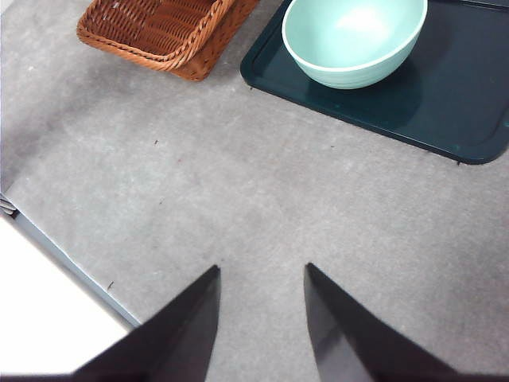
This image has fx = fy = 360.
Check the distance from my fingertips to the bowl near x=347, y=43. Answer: That's about 12.2 in.
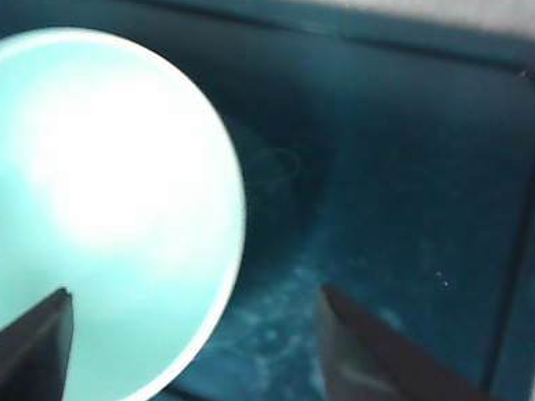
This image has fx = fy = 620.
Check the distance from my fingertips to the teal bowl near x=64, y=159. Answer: That's about 5.4 in.
